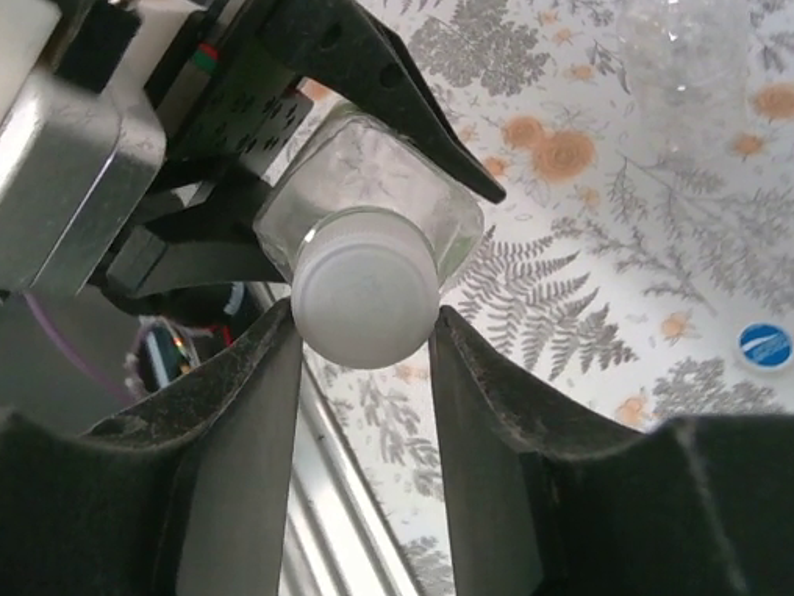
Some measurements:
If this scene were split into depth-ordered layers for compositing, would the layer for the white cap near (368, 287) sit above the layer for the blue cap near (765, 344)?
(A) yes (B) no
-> A
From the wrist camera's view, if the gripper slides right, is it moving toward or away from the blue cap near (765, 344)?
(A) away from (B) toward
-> B
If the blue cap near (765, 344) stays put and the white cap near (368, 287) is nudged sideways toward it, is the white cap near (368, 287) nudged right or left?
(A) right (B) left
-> A
